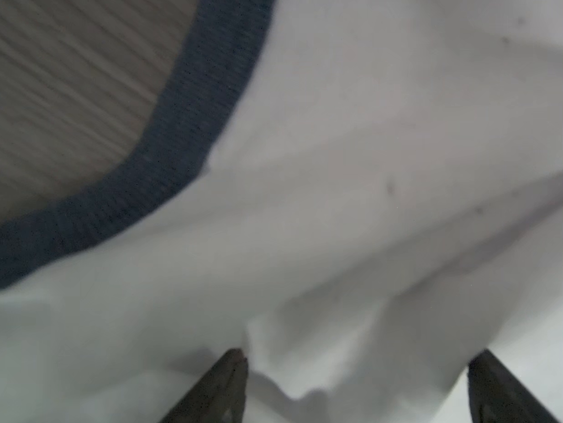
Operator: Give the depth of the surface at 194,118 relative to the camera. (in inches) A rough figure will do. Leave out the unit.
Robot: 3
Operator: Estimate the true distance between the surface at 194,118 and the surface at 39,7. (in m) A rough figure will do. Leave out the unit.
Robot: 0.04
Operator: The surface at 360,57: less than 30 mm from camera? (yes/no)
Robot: No
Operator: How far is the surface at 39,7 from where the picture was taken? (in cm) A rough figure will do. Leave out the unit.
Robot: 8
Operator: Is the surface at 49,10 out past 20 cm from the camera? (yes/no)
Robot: No
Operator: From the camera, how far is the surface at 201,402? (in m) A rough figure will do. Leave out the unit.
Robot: 0.08
